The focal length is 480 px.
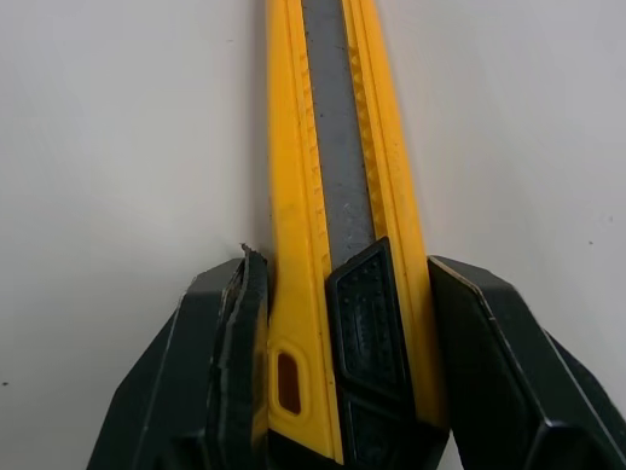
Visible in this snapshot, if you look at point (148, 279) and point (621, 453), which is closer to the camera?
point (621, 453)

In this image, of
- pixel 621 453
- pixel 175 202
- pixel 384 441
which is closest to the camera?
pixel 621 453

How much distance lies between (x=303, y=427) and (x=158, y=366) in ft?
0.099

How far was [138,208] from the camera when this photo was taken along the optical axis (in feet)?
0.354

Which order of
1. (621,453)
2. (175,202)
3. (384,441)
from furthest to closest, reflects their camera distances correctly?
(175,202), (384,441), (621,453)

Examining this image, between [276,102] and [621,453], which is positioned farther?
[276,102]

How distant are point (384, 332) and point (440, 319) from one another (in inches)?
0.40

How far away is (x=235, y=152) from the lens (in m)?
0.114

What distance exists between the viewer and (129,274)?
0.331ft

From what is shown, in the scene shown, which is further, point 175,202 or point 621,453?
point 175,202

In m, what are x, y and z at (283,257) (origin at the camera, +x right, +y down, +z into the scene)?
(-0.006, 0.004, 0.093)

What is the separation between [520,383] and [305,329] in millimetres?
38

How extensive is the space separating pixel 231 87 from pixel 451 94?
0.183 ft

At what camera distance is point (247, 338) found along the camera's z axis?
67mm

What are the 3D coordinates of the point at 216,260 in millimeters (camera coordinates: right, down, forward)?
(-21, 5, 102)

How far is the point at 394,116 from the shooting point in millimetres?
106

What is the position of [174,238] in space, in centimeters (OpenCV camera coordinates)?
(-3.0, 0.1, 10.5)

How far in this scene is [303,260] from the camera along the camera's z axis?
0.091 metres

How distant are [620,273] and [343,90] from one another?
0.075 meters

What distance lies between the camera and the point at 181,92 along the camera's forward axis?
0.399 feet

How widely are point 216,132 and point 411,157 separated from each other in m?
0.047

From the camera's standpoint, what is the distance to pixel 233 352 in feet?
0.214

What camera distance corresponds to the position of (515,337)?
6.4 centimetres
